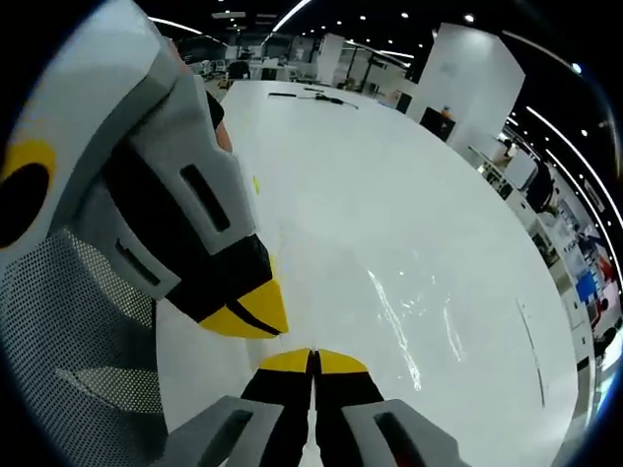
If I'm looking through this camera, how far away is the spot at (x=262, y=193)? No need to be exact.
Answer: 28cm.
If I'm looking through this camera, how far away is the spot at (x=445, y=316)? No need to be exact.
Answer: 21cm.
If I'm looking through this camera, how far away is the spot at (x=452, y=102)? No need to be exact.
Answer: 146cm.
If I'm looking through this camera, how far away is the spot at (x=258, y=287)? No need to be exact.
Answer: 9cm.
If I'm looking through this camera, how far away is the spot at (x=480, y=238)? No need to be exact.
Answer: 35cm.
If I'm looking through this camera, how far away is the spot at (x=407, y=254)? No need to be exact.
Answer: 26cm.
